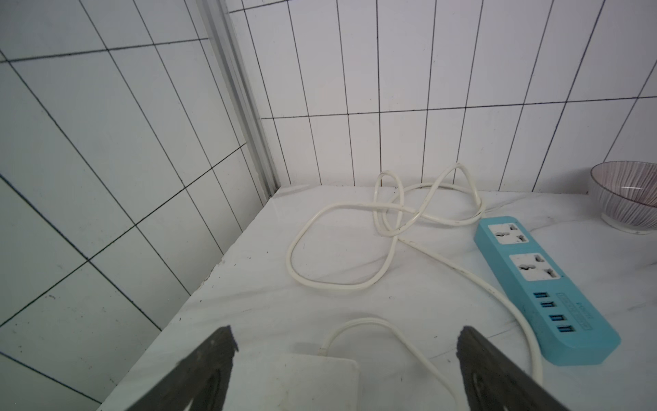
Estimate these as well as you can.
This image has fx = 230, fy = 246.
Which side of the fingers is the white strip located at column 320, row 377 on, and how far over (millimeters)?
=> 16 to the left
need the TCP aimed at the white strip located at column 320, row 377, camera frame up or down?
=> down
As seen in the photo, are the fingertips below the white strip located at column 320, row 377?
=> no
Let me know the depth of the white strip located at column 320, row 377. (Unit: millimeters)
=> 187
